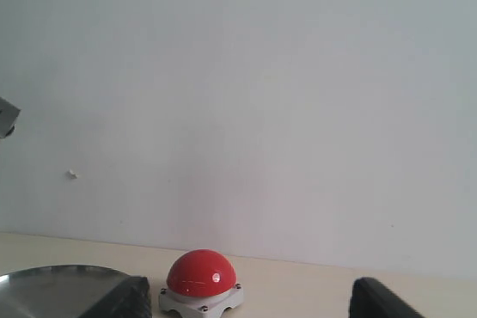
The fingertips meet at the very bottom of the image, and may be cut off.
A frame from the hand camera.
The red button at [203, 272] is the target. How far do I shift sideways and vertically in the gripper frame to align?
left by 5.4 centimetres, then down by 20.7 centimetres
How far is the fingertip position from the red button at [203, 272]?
41.7 centimetres
